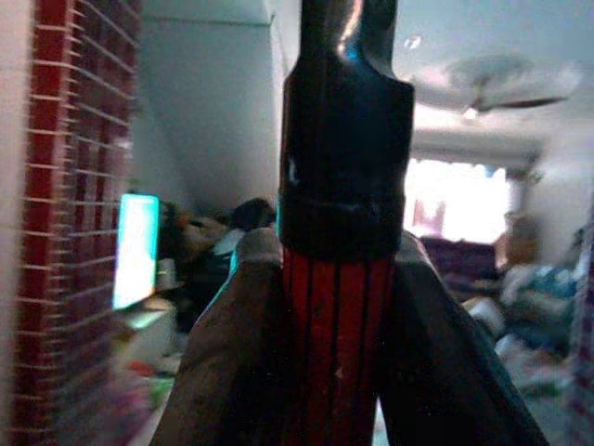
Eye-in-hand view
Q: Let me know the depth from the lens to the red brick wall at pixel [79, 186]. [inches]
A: It's roughly 23.3 in from the lens.
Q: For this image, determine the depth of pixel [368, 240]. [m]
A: Somewhere near 0.060 m.
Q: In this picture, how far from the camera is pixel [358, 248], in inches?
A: I'd estimate 2.4 in.
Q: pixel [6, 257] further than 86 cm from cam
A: No.
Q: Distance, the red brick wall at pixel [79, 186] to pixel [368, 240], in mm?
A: My estimate is 645 mm.
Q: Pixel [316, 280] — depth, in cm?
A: 6.3 cm from the camera.
